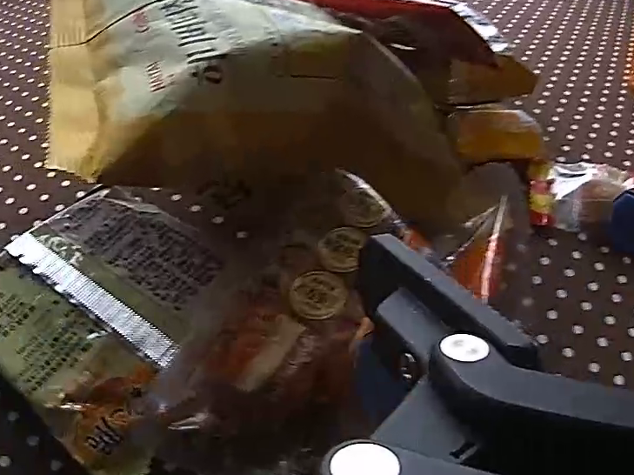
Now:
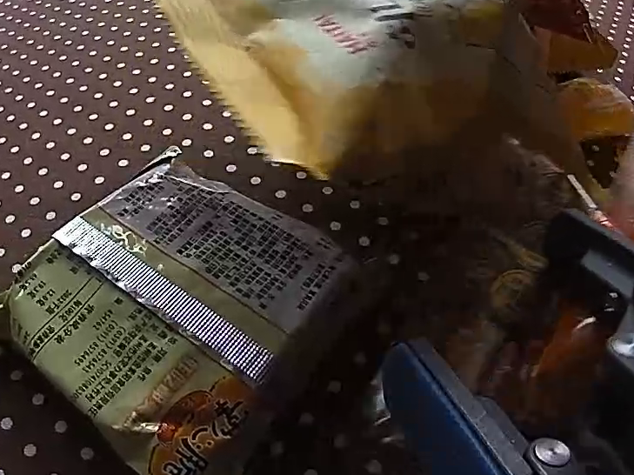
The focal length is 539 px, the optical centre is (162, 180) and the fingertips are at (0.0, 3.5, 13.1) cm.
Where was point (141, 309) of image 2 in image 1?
[74, 309]
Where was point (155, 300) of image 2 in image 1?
[86, 302]
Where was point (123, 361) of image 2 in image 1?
[56, 352]
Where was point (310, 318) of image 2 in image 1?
[214, 318]
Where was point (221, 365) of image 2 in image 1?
[137, 356]
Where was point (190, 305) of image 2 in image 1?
[115, 306]
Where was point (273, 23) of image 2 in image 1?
[119, 70]
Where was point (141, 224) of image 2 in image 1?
[79, 239]
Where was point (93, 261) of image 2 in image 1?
[36, 269]
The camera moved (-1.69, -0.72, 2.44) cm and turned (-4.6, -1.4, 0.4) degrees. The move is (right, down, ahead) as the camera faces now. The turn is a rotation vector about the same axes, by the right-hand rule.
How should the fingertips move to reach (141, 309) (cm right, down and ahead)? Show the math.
Same point in image 1: (74, 309)
Lens distortion: small
Without the rotation = (74, 309) rotated by (4.6, 1.4, -0.4) degrees = (89, 264)
Shift in x = 89 - 141 = -52 px
Pixels from centre = 89 - 162 = -73 px
Depth = (focal length · move right - pixels from centre · move ahead) / shift = (539 · (-1.69) - (-73) · 2.44) / (-52) = (-910.91 - (-178.12)) / (-52) = -732.79 / (-52) = 14.1 cm
Right of the camera = (x - centre x) · depth / focal length = (141 - 162) · 14.1 / 539 = -0.5 cm
Down from the camera = (y - centre y) · depth / focal length = (309 - 180) · 14.1 / 539 = 3.4 cm
Offset = (right, down, depth) - fingertips = (-0.5, 3.4, 14.1) - (0.0, 3.5, 13.1) = (-0.5, -0.1, 1.0) cm
Is that point where the fingertips would close? maybe
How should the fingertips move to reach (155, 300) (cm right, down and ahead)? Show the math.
Same point in image 1: (86, 302)
Lens distortion: small
Without the rotation = (86, 302) rotated by (4.6, 1.4, -0.4) degrees = (101, 257)
Shift in x = 101 - 155 = -54 px
Pixels from centre = 101 - 162 = -61 px
Depth = (focal length · move right - pixels from centre · move ahead) / shift = (539 · (-1.69) - (-61) · 2.44) / (-54) = (-910.91 - (-148.84)) / (-54) = -762.07 / (-54) = 14.1 cm
Right of the camera = (x - centre x) · depth / focal length = (155 - 162) · 14.1 / 539 = -0.2 cm
Down from the camera = (y - centre y) · depth / focal length = (300 - 180) · 14.1 / 539 = 3.1 cm
Offset = (right, down, depth) - fingertips = (-0.2, 3.1, 14.1) - (0.0, 3.5, 13.1) = (-0.2, -0.4, 1.0) cm
Is that point where the fingertips would close? maybe
